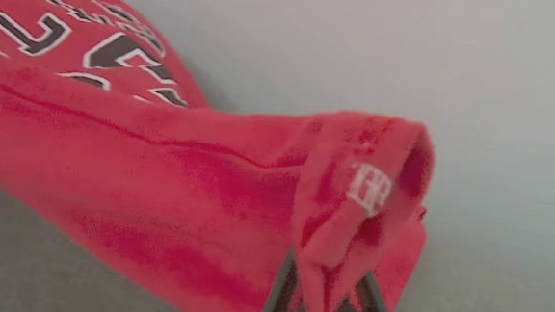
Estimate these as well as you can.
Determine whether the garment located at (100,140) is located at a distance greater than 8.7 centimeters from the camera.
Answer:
yes
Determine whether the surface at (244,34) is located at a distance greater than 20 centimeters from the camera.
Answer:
yes
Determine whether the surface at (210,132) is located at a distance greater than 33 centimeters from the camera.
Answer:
no
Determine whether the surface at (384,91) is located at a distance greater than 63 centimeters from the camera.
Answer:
no
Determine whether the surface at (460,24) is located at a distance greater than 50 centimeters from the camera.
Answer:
no
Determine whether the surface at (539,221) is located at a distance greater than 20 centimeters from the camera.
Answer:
yes
